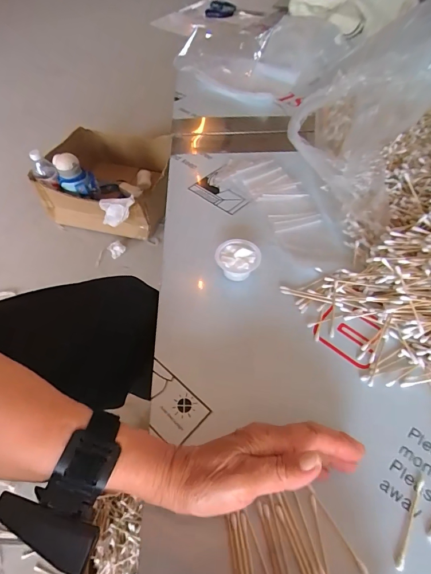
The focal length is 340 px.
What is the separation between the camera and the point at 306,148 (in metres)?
0.46

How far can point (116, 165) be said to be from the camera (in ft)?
4.36

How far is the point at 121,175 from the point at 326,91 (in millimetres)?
1020

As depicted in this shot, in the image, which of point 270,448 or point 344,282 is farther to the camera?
point 344,282

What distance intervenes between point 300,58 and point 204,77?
207 mm

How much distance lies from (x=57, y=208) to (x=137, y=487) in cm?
105.1

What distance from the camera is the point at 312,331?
379mm

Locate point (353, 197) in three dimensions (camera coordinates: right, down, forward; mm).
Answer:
(187, -121, 463)

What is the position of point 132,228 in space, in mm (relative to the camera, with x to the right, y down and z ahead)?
(-260, -184, 1072)

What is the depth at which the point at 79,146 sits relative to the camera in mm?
1308

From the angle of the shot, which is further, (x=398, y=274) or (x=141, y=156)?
(x=141, y=156)

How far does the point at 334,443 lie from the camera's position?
26.0cm

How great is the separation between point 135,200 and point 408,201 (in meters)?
0.70

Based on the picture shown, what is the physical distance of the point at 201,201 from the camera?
515 mm

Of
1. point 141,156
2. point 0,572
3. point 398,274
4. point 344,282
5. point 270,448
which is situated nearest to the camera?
point 270,448

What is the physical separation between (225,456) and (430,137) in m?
0.61

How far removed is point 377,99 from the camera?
0.53m

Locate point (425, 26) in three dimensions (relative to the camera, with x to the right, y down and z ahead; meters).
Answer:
(0.294, -0.366, 0.478)

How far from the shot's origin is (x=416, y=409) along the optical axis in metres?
0.33

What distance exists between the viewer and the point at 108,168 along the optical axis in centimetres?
135.8

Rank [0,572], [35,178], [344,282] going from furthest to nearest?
[35,178]
[0,572]
[344,282]

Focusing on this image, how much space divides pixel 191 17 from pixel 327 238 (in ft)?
3.05

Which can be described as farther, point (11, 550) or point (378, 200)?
point (11, 550)
